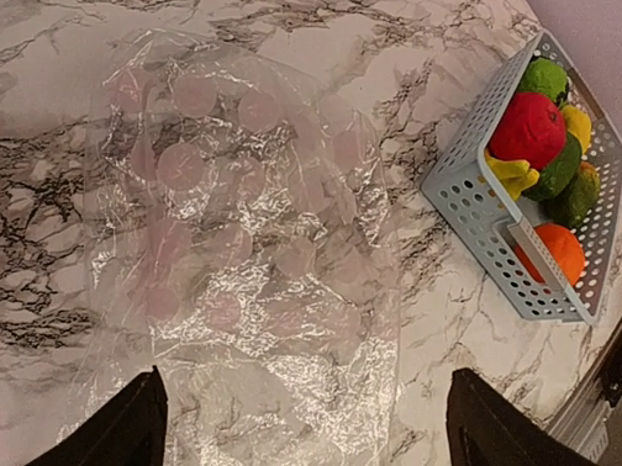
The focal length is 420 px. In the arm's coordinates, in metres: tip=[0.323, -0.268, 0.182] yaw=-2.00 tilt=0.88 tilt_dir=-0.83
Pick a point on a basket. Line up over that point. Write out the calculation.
Basket: pixel (475, 206)
Spot straight below the gripper: (188, 352)
Gap right in the picture ~ 0.216 m
Gap up in the picture ~ 0.108 m
Picture right, in the arm's axes = (cos(yaw), sin(yaw)) = (cos(-2.00), sin(-2.00)) = (-0.416, -0.909)
Picture up, in the arm's axes = (-sin(yaw), cos(yaw)) = (0.909, -0.416)
Move = gap right * picture right + gap up * picture up = 0.216 * (-0.416, -0.909) + 0.108 * (0.909, -0.416) = (0.008, -0.241) m
New position = tip + move = (0.323, -0.268) + (0.008, -0.241) = (0.331, -0.509) m
Length of the move = sqrt(0.008**2 + (-0.241)**2) = 0.241 m
Lined up before moving (within 0.02 m)? 0.241 >= 0.02, so no
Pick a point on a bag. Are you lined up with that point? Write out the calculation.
Bag: pixel (257, 284)
Spot straight below the gripper: (188, 352)
Gap right in the picture ~ 0.045 m
Gap up in the picture ~ 0.048 m
Picture right, in the arm's axes = (cos(yaw), sin(yaw)) = (cos(-2.00), sin(-2.00)) = (-0.416, -0.909)
Picture up, in the arm's axes = (-sin(yaw), cos(yaw)) = (0.909, -0.416)
Move = gap right * picture right + gap up * picture up = 0.045 * (-0.416, -0.909) + 0.048 * (0.909, -0.416) = (0.025, -0.061) m
New position = tip + move = (0.323, -0.268) + (0.025, -0.061) = (0.348, -0.329) m
Length of the move = sqrt(0.025**2 + (-0.061)**2) = 0.066 m
Lined up (within 0.02 m)? 0.066 >= 0.02, so no
